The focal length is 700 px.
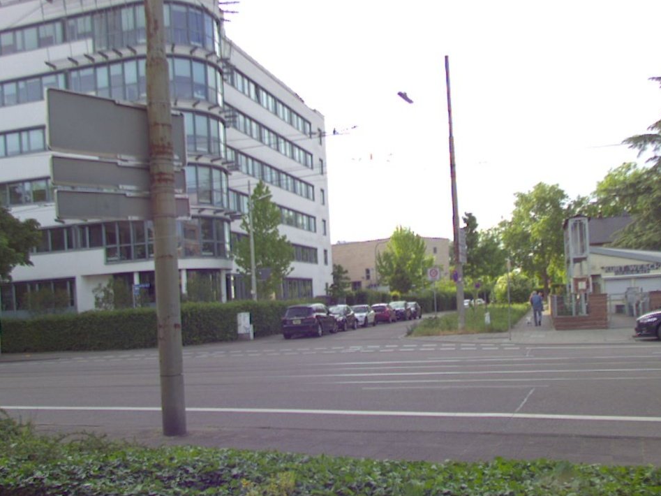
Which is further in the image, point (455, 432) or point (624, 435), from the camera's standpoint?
point (455, 432)

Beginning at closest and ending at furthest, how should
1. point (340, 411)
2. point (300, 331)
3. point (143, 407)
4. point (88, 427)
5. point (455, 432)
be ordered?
point (455, 432)
point (88, 427)
point (340, 411)
point (143, 407)
point (300, 331)

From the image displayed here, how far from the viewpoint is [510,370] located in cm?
1589

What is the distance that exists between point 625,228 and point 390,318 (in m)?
38.7

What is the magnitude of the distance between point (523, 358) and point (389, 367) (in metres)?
3.64

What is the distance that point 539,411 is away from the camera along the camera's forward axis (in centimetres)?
1026

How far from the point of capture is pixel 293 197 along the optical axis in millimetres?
65218

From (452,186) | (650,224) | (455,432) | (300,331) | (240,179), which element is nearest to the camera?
(455,432)

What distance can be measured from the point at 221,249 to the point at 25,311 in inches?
473

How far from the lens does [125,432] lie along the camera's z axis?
1004 centimetres

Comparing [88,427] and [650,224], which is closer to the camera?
[88,427]

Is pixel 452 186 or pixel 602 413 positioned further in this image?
pixel 452 186

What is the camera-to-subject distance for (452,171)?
31.0 m

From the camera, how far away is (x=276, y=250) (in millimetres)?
41605

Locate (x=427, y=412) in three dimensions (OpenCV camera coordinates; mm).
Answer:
(1520, 2513, 10820)

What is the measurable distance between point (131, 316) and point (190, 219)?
23224 millimetres

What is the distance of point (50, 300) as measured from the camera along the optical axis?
3980 cm

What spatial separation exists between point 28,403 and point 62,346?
19.4 meters

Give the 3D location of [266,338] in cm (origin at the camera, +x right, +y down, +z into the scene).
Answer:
(-336, 463, 3638)

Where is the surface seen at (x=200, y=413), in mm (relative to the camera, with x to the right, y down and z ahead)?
(-2299, 2829, 12048)

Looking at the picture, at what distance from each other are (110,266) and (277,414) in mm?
32785

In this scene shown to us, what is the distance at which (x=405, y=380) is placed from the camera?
49.1 ft

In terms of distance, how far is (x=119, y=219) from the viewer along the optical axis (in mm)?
9154
